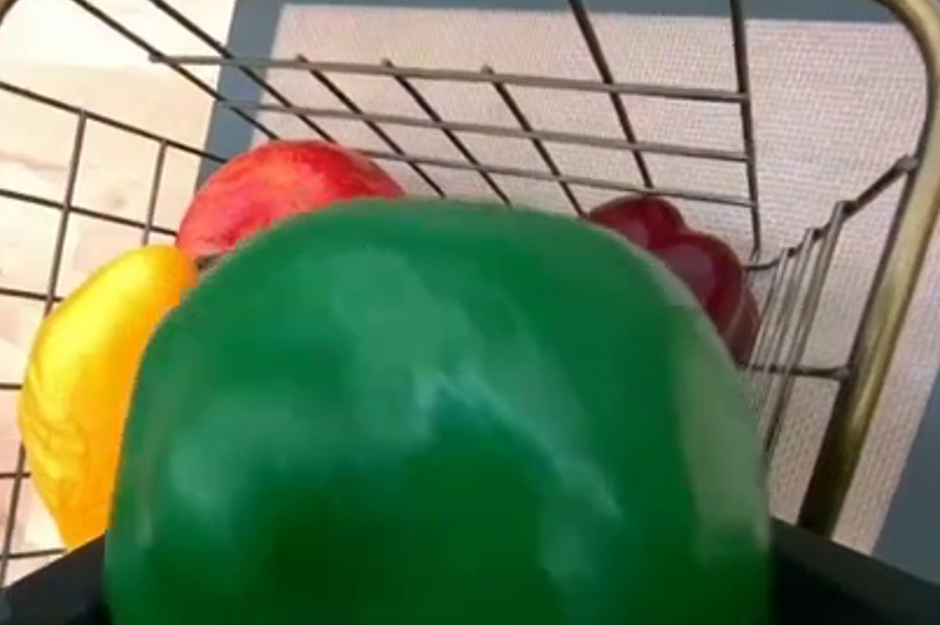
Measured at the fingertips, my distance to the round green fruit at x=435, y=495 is 4.7 centimetres.
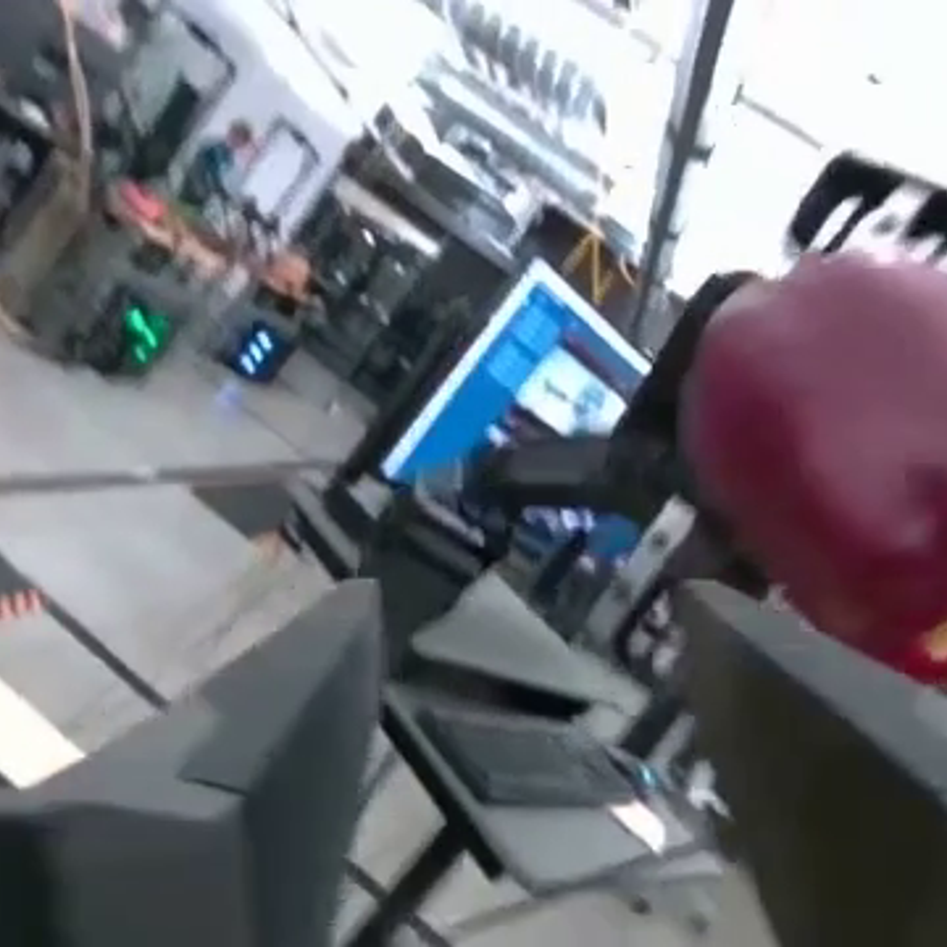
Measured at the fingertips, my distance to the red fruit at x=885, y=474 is 8.1 centimetres.
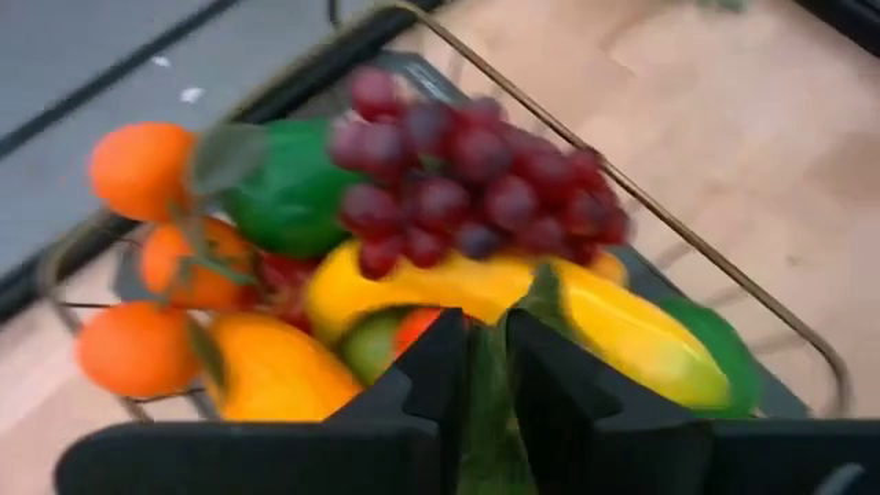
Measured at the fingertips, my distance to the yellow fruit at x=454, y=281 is 6.7 centimetres.
